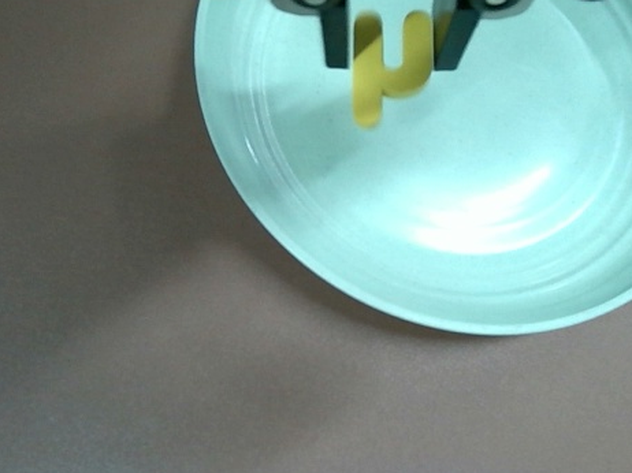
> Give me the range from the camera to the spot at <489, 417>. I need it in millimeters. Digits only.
184
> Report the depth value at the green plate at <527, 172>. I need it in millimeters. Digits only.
198
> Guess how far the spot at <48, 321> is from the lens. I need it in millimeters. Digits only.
184
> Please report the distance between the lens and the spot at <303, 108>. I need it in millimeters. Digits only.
196
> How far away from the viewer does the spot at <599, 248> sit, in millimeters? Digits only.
186
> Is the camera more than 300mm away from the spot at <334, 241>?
no
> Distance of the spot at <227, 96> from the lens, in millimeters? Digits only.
183
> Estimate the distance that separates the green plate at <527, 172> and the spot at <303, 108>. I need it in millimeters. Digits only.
89
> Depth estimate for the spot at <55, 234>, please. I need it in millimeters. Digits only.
190
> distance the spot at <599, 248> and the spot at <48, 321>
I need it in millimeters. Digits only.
194
